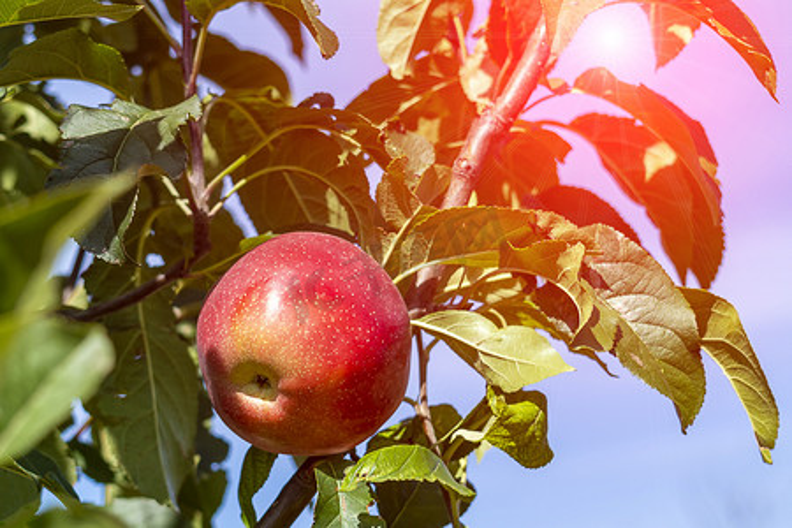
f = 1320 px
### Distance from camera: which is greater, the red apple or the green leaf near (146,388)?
the green leaf

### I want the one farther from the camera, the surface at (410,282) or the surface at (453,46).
the surface at (453,46)

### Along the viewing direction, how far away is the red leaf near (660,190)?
~54.6 cm

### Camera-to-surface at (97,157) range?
~44.5 cm

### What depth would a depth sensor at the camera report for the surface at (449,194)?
~48.3 cm

